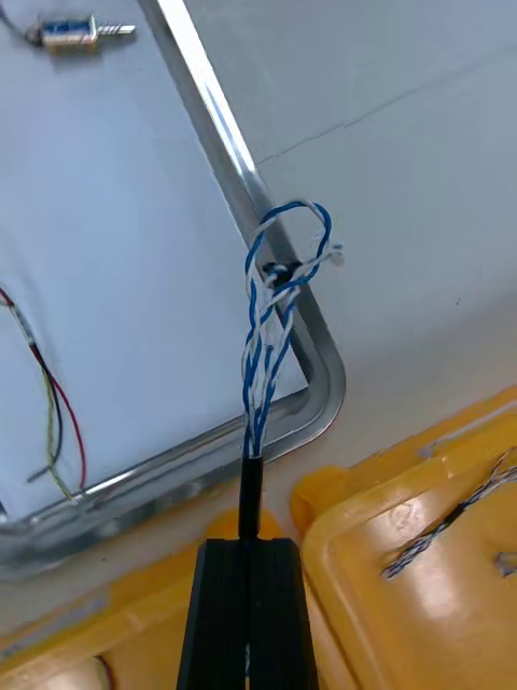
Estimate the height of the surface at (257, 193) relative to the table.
about 2.7 cm
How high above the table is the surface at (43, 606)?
about 0.0 cm
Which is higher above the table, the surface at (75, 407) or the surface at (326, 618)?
the surface at (326, 618)
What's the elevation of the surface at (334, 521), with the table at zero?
about 6.7 cm
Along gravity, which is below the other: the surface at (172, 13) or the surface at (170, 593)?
the surface at (172, 13)
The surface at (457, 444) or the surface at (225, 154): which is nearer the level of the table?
the surface at (225, 154)
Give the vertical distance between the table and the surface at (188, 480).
about 2.9 cm
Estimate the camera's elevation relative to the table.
about 27.7 cm
